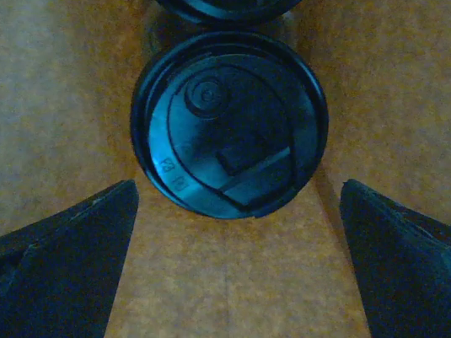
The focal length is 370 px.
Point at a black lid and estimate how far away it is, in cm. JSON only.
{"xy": [228, 114], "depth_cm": 14.6}
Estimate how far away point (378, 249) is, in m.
0.106
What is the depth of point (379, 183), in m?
0.153
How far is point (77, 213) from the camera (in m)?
0.102
